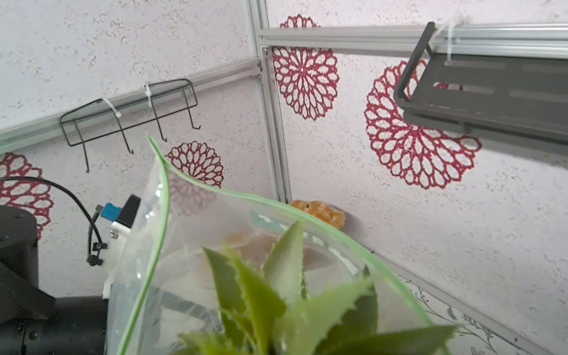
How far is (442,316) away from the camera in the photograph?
1.962ft

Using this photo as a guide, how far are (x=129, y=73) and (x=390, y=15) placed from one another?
0.480 m

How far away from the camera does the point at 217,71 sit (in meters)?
0.739

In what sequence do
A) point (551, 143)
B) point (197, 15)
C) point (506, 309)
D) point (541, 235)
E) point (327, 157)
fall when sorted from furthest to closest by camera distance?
point (327, 157) > point (197, 15) > point (506, 309) > point (541, 235) > point (551, 143)

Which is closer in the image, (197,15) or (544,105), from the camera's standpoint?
(544,105)

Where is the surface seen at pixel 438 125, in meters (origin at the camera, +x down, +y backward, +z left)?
(-0.062, -0.435, -0.196)

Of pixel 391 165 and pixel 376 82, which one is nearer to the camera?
pixel 376 82

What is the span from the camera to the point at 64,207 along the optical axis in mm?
640

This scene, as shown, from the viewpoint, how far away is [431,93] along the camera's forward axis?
1.492 ft

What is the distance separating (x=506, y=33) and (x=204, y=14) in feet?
1.798

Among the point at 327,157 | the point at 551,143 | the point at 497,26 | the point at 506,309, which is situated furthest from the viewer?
the point at 327,157

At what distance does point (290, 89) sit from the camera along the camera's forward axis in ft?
2.629

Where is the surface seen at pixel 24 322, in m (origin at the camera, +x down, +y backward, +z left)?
(0.099, -0.243, 0.189)

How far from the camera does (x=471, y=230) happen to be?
574mm

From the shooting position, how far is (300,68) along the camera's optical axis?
742mm

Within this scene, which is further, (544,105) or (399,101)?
(399,101)

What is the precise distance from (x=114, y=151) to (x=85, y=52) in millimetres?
175

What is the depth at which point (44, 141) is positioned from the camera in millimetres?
588

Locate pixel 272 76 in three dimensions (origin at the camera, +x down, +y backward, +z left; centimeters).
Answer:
(-23.0, -82.3, 2.9)

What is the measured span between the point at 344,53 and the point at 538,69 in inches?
12.70

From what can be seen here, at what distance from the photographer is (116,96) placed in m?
0.630

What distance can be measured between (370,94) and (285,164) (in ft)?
1.180

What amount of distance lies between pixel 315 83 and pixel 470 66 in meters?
0.340
